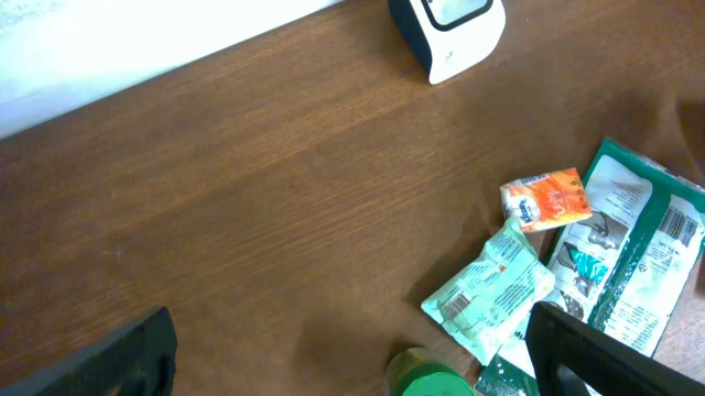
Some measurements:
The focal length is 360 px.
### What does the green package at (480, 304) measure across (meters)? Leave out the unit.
0.066

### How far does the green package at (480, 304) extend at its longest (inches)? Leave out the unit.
4.4

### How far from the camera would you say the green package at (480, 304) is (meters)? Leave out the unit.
0.340

